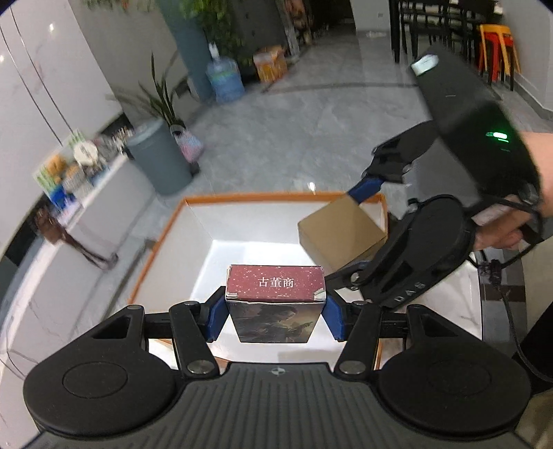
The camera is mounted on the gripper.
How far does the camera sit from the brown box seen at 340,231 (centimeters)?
18.7 cm
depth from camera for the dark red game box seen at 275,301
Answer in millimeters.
119 mm
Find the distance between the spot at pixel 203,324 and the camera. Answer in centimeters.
9.9 cm
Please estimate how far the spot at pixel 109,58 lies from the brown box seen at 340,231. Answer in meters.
1.848 m
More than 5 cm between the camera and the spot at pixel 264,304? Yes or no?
yes
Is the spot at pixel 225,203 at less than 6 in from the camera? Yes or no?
no
